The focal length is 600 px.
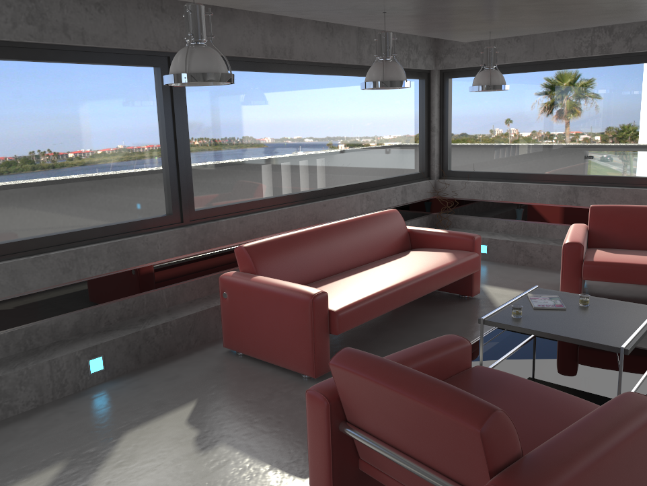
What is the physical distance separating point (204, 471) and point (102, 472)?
57 cm

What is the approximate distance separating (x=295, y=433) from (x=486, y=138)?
5.58 metres

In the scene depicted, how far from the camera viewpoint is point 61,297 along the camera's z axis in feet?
14.6

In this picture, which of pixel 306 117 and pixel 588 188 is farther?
pixel 588 188

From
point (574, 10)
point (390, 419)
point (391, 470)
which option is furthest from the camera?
point (574, 10)

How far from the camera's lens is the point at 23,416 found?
3.96m

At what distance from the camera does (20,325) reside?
4253 mm

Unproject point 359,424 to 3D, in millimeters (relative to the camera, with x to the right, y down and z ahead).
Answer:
(159, 799, 2637)

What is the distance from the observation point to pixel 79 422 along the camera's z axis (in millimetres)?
3854

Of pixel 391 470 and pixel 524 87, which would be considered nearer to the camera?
pixel 391 470

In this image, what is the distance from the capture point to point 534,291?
192 inches

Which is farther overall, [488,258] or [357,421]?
[488,258]

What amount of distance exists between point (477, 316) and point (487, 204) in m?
2.73

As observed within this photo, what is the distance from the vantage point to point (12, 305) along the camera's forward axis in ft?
13.8

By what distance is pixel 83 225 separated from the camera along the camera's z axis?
15.4 ft

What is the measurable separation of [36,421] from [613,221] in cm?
547

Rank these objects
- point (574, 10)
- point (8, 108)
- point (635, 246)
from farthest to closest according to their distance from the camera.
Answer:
1. point (635, 246)
2. point (574, 10)
3. point (8, 108)

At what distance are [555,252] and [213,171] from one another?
414 cm

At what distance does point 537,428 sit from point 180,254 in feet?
11.4

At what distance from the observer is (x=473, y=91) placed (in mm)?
5925

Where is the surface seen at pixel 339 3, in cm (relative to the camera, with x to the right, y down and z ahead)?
(11, -165, 409)

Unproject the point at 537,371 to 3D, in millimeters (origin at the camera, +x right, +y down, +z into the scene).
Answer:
(1568, 943, 4384)

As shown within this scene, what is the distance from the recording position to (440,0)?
4121 millimetres
